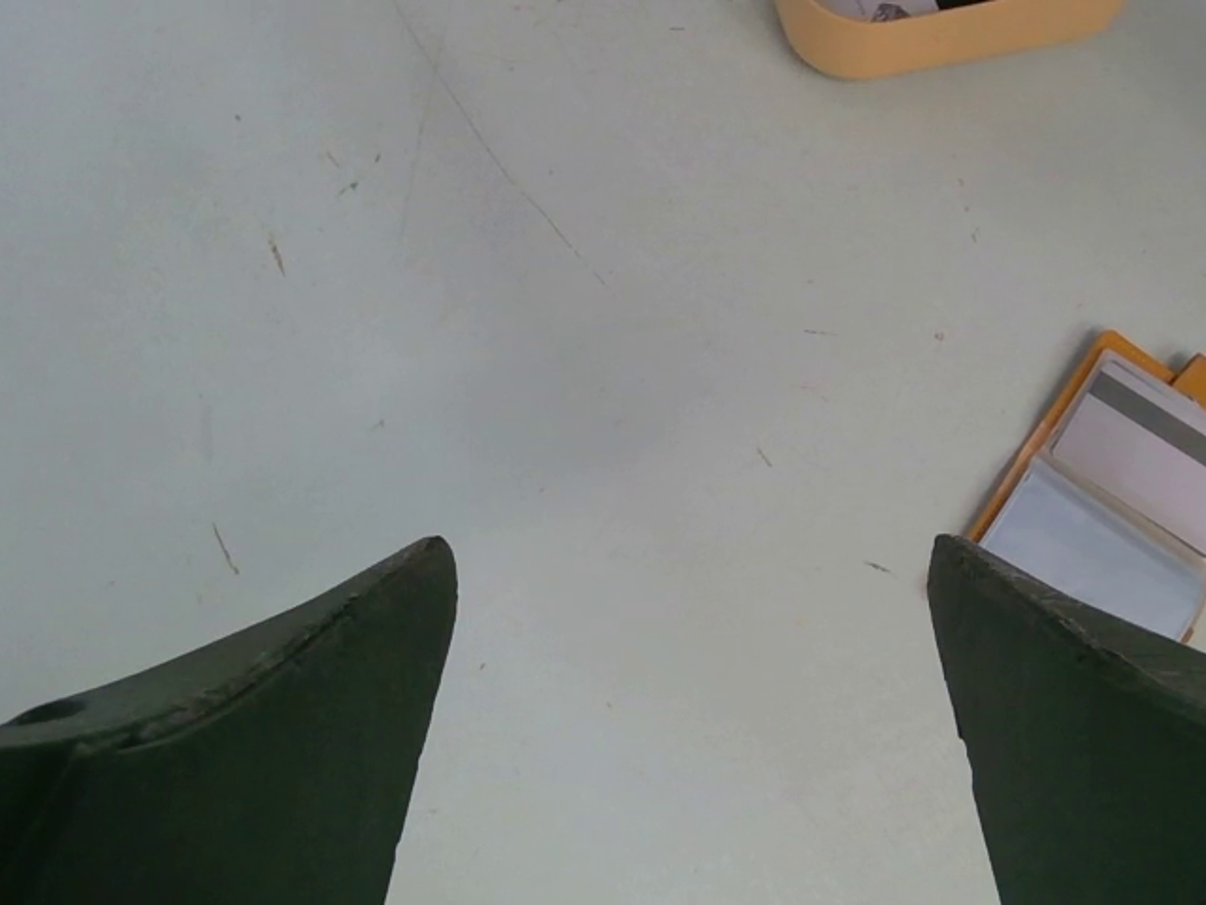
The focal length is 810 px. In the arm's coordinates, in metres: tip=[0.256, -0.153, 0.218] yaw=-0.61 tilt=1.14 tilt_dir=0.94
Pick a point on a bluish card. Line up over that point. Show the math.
Bluish card: at (1095, 557)
Spot straight below the gripper: (676, 622)
Error right in the picture ≈ 0.186 m
Error up in the picture ≈ 0.027 m
Picture right, in the arm's axes = (cos(yaw), sin(yaw)) = (cos(-0.61), sin(-0.61)) = (0.820, -0.573)
Picture up, in the arm's axes = (-sin(yaw), cos(yaw)) = (0.573, 0.820)
Move = error right * picture right + error up * picture up = 0.186 * (0.820, -0.573) + 0.027 * (0.573, 0.820) = (0.168, -0.084) m
Target = tip + move = (0.256, -0.153) + (0.168, -0.084) = (0.424, -0.237) m
Length of the move = sqrt(0.168^2 + (-0.084)^2) = 0.188 m
Already lined up (within 0.02 m)? 0.188 >= 0.02, so no
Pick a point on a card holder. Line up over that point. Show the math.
Card holder: at (1129, 493)
Spot straight below the gripper: (676, 622)
Error right in the picture ≈ 0.206 m
Error up in the picture ≈ 0.056 m
Picture right, in the arm's axes = (cos(yaw), sin(yaw)) = (cos(-0.61), sin(-0.61)) = (0.820, -0.573)
Picture up, in the arm's axes = (-sin(yaw), cos(yaw)) = (0.573, 0.820)
Move = error right * picture right + error up * picture up = 0.206 * (0.820, -0.573) + 0.056 * (0.573, 0.820) = (0.201, -0.072) m
Target = tip + move = (0.256, -0.153) + (0.201, -0.072) = (0.457, -0.225) m
Length of the move = sqrt(0.201^2 + (-0.072)^2) = 0.214 m
Already lined up (within 0.02 m)? 0.214 >= 0.02, so no
